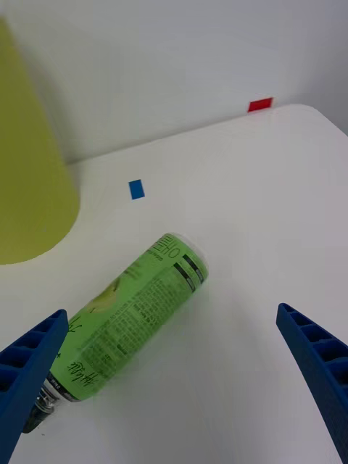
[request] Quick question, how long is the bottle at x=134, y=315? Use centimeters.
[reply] 18.5 cm
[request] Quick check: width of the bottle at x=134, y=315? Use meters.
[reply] 0.060 m
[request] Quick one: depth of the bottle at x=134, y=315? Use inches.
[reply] 9.6 in
